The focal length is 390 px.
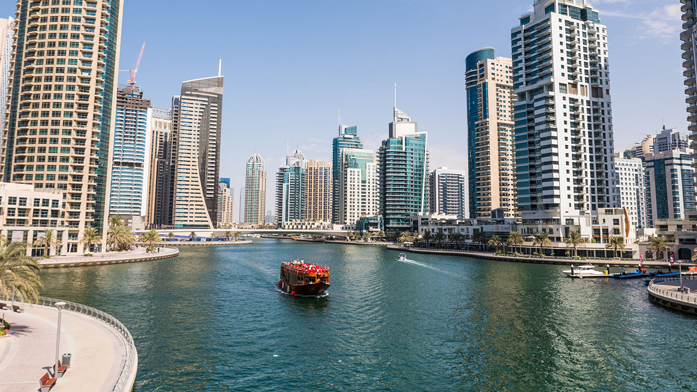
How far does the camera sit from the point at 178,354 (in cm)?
4184

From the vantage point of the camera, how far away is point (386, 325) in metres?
55.0

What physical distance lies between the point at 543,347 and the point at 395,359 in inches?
692

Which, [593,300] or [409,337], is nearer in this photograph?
[409,337]

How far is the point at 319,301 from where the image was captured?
7219 cm

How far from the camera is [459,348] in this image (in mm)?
44844

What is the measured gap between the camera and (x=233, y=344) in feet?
151

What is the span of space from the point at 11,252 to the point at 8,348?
567 inches

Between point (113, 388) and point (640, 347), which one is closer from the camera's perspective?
point (113, 388)

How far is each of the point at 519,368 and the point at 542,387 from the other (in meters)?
4.38

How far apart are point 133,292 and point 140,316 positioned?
21.7m

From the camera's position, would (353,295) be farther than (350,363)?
Yes

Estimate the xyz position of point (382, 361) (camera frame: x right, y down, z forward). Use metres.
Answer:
(3.57, 17.37, 40.97)

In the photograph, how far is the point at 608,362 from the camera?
4025cm

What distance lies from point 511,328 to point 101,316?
52.2 metres

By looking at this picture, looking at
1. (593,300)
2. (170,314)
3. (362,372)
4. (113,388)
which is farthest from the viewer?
(593,300)

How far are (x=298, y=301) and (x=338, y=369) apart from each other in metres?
33.7

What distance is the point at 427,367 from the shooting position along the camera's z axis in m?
39.1

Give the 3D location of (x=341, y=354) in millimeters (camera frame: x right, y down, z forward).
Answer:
(-748, 17444, 42969)

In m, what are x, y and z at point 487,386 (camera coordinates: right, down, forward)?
(12.35, 16.96, 34.84)

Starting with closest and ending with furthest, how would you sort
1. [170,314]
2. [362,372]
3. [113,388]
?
1. [113,388]
2. [362,372]
3. [170,314]

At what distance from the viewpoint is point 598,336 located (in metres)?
48.9

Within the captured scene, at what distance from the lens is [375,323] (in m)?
55.9
